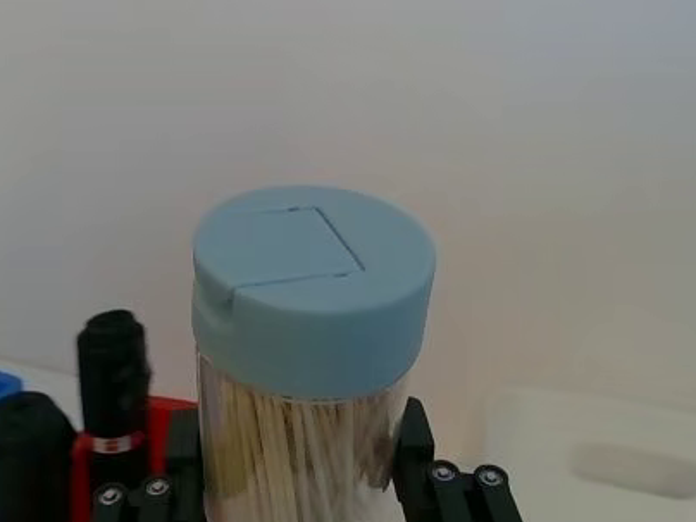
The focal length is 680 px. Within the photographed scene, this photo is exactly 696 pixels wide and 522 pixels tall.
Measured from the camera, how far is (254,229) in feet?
0.426

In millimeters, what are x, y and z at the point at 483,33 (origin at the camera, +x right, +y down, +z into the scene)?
(85, -145, 433)

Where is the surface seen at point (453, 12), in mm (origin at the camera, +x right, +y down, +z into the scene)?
(67, -158, 431)

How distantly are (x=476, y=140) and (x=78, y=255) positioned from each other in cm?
34.0

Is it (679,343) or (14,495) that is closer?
(14,495)

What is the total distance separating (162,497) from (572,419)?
1.168 feet

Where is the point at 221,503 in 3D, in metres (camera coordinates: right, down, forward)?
(-0.027, 0.052, 0.146)

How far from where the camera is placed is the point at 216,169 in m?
0.506

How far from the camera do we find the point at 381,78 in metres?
0.456

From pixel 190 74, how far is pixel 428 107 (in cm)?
17.4

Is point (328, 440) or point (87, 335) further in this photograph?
point (87, 335)

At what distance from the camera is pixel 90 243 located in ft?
1.817

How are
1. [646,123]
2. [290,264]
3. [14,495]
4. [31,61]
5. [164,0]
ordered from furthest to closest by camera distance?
[31,61]
[164,0]
[646,123]
[14,495]
[290,264]

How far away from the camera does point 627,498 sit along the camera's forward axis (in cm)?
45.4

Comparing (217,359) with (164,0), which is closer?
(217,359)

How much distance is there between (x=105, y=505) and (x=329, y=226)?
72mm

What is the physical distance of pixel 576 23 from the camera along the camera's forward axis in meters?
0.419

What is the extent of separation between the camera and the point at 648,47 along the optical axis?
0.417 m

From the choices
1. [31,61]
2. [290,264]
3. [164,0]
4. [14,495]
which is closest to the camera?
[290,264]

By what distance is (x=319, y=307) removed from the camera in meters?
0.111

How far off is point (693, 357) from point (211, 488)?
1.399 feet

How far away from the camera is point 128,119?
0.505 meters

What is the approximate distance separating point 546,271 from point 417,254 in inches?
14.84
